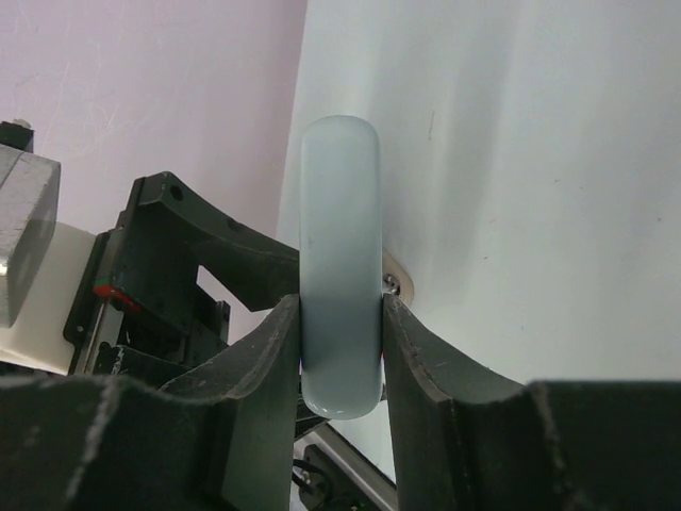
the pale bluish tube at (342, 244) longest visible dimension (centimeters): 10
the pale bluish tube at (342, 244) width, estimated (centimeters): 3
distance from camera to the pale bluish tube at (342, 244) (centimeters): 14
